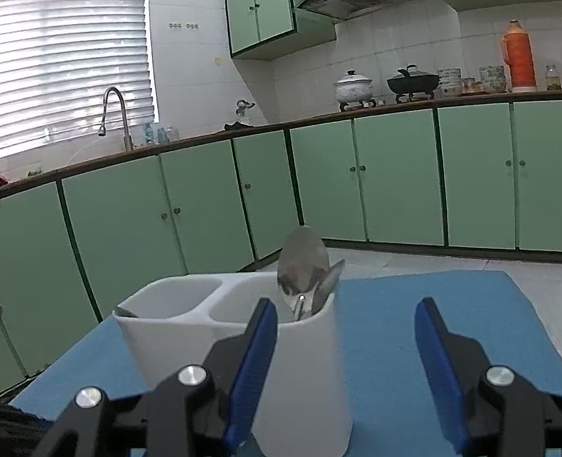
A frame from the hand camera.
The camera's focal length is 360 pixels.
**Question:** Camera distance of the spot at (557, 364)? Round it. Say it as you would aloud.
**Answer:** twenty-three centimetres

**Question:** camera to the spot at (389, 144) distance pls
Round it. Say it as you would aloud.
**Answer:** one hundred seventy-three centimetres

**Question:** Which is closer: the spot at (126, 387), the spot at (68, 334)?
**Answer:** the spot at (126, 387)

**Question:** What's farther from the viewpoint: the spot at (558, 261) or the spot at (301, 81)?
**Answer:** the spot at (301, 81)

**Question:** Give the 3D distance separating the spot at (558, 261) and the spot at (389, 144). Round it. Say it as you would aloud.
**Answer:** one hundred two centimetres

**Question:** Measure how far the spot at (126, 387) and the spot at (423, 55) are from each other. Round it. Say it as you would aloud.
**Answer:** two hundred twenty-five centimetres

